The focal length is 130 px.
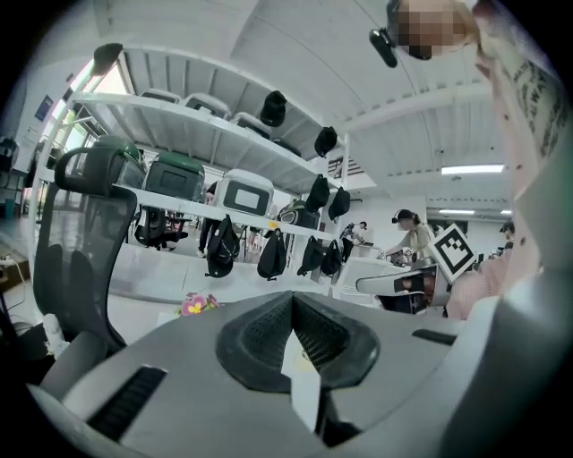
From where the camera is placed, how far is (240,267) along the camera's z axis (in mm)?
1046

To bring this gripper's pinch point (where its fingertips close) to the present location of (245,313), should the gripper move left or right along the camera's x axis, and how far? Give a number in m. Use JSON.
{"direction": "left", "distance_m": 0.034}

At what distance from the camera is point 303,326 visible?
8.9 cm

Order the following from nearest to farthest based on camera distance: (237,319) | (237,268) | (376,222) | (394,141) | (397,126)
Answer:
1. (237,319)
2. (237,268)
3. (397,126)
4. (394,141)
5. (376,222)

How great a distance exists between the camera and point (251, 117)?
27.74 inches

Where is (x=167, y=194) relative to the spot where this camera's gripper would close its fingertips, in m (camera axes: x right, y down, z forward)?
(-0.587, -0.211, 0.401)

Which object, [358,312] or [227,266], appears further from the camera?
[227,266]

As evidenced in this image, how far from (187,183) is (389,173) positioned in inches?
153.92

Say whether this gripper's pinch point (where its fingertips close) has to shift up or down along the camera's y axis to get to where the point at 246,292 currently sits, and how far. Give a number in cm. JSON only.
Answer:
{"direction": "down", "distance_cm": 29.6}

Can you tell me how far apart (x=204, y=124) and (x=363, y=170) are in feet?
9.842

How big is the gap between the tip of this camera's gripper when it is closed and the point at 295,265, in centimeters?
140.3

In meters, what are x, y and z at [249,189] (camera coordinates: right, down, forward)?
(-0.213, -0.206, 0.698)

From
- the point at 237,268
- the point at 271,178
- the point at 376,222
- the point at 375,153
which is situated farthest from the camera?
the point at 376,222

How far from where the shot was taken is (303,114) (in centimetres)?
80.8

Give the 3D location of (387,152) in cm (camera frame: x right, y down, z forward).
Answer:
(195.5, -149.5, 214.2)

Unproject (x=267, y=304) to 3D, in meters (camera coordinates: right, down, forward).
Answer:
(-0.015, 0.052, 0.083)

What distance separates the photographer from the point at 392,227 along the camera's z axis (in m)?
3.503

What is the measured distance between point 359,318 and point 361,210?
4863 millimetres

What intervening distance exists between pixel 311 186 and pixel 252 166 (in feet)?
1.778

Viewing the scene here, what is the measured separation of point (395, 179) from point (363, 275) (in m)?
3.186

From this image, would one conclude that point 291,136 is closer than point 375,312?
No

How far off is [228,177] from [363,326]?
756 mm

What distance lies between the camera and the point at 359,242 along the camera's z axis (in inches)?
151.39

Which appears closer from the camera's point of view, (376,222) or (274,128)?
(274,128)

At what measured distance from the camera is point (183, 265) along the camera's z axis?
74.3 cm

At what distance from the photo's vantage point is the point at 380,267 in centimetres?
105.6

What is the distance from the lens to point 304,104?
55.70 inches
